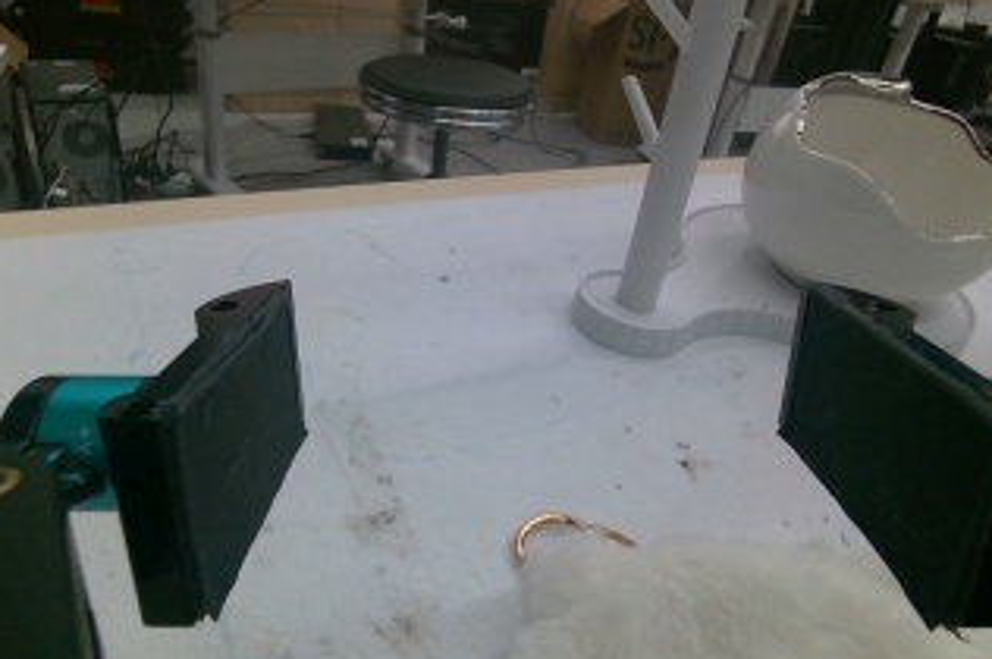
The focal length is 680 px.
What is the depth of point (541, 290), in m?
0.36
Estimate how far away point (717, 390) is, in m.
0.31
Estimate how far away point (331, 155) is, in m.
2.19
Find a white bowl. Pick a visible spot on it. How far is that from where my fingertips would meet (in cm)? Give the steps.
Where the fingertips would meet: pixel (541, 362), depth ≈ 11.4 cm
White bowl: pixel (883, 202), depth ≈ 31.4 cm
Ahead = object depth - fingertip depth = 31.4 - 11.4 = 20.0 cm
Right of the fingertips ≈ 17.5 cm
Down from the fingertips ≈ -6.1 cm
Distance = √(ahead² + right² + down²) = √(20.0² + 17.5² + (-6.1)²) = 27.3 cm
